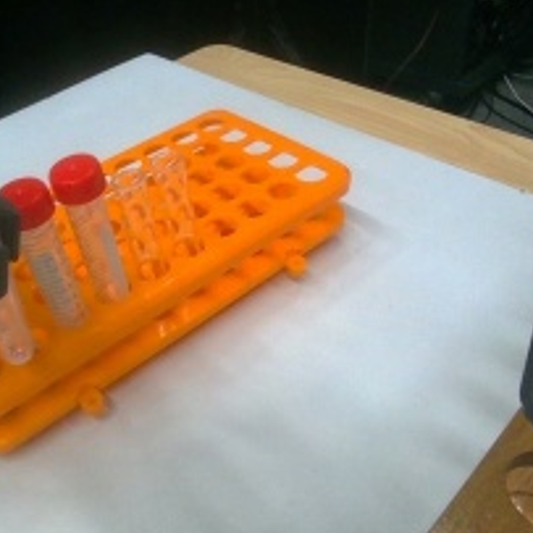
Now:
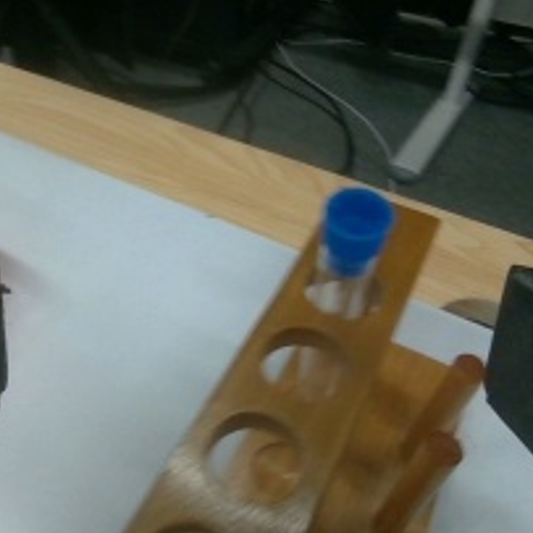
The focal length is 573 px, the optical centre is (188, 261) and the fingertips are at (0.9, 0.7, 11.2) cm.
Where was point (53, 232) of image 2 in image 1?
[385, 192]
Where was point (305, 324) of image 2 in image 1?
out of view
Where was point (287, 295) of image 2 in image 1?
out of view
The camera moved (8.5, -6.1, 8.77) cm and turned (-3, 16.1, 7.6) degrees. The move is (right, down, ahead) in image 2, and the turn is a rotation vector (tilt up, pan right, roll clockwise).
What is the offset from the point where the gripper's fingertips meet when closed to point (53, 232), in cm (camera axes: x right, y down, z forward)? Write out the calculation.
Same point in image 1: (385, 192)
Lens distortion: small
With the camera's turn undone = (385, 192) rotated by (3, -16.1, -7.6) degrees = (206, 152)
Shift in x = 206 - 53 = 153 px
Pixels from centre = 206 - 188 = 18 px
Depth = (focal length × move right - pixels from centre × move ahead) / shift = (573 × 8.5 - 18 × 8.77) / 153 = (4870.5 - 157.86) / 153 = 4712.64 / 153 = 30.8 cm
Right of the camera = (x - centre x) × depth / focal length = (53 - 188) × 30.8 / 573 = -7.3 cm
Down from the camera = (y - centre y) × depth / focal length = (232 - 261) × 30.8 / 573 = -1.6 cm
From the fingertips = (right, down, depth) - fingertips = (-7.3, -1.6, 30.8) - (0.9, 0.7, 11.2) = (-8.2, -2.3, 19.6) cm
Is that point where the fingertips would close? no
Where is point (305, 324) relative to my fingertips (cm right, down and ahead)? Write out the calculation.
Same point in image 1: out of view, so can't triangulate
Depth ≈ 15.7 cm
Right of the camera = (x - centre x) × depth / focal length = (305 - 188) × 15.7 / 573 = 3.2 cm
Down from the camera = (y - centre y) × depth / focal length = (324 - 261) × 15.7 / 573 = 1.7 cm
From the fingertips = (right, down, depth) - fingertips = (3.2, 1.7, 15.7) - (0.9, 0.7, 11.2) = (2.3, 1.0, 4.5) cm
Is that point where the fingertips would close? no
